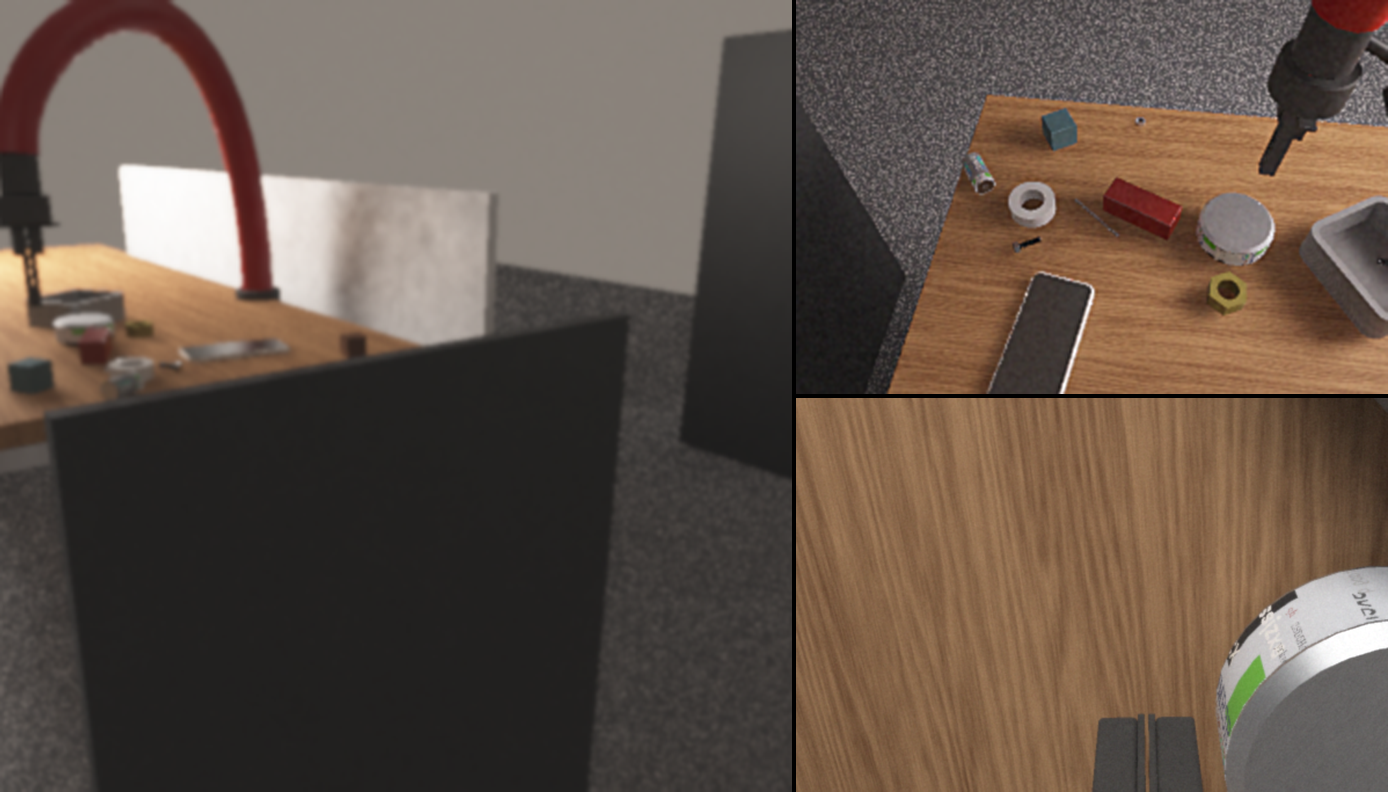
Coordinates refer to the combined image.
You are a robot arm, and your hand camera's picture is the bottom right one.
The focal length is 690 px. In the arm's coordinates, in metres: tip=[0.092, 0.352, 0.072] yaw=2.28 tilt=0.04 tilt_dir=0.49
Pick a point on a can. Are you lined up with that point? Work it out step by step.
Can: at (1387, 693)
Where the gripper would land: (1146, 607)
Gap right in the picture ~ 0.056 m
Gap up in the picture ~ -0.003 m
Picture right, in the arm's axes = (cos(yaw), sin(yaw)) = (cos(2.28), sin(2.28)) = (-0.651, 0.759)
Picture up, in the arm's axes = (-sin(yaw), cos(yaw)) = (-0.759, -0.651)
Move = gap right * picture right + gap up * picture up = 0.056 * (-0.651, 0.759) + (-0.003) * (-0.759, -0.651) = (-0.034, 0.044) m
New position = tip + move = (0.092, 0.352) + (-0.034, 0.044) = (0.058, 0.396) m
Distance to move = sqrt((-0.034)**2 + 0.044**2) = 0.056 m
Lined up (within 0.02 m)? 0.056 >= 0.02, so no
